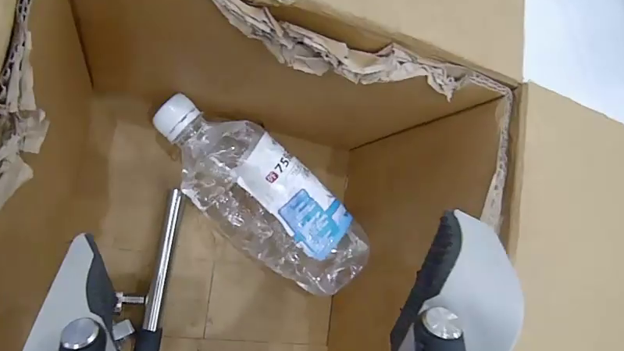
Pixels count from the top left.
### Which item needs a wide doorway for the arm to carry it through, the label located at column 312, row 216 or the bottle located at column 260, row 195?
the bottle

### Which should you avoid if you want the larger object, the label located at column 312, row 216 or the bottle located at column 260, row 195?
the label

